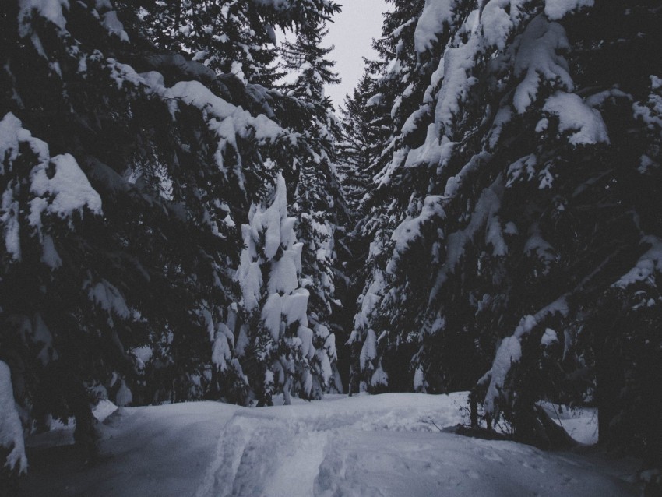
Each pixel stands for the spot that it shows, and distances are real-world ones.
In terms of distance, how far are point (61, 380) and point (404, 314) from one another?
176 inches

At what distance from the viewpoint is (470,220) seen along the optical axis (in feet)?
16.5

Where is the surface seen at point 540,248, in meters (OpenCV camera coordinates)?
(2.30, 0.00, 4.27)

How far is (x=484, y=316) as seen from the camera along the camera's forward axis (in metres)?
5.04

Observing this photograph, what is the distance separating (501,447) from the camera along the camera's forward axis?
457 cm

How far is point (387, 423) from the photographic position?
868cm

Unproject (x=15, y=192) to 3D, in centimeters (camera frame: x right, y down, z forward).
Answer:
(-229, -41, 283)

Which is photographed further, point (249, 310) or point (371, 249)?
point (371, 249)

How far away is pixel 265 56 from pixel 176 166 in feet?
27.6

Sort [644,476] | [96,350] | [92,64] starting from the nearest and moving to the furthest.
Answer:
1. [644,476]
2. [92,64]
3. [96,350]

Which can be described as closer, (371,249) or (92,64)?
(92,64)

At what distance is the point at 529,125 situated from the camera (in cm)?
425

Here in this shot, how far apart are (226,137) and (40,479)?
3981 mm

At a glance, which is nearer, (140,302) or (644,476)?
(644,476)

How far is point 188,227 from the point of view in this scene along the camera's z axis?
457cm

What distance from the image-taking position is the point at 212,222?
5.04 metres

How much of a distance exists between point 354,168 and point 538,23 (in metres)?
21.3

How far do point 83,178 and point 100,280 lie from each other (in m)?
1.42

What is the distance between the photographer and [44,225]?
273 cm

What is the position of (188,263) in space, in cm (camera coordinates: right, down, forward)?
(-174, 19, 476)

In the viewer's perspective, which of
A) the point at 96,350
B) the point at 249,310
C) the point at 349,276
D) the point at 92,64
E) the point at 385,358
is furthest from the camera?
the point at 349,276

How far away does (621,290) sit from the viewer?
10.8 feet

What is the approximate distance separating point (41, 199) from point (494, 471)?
4520mm
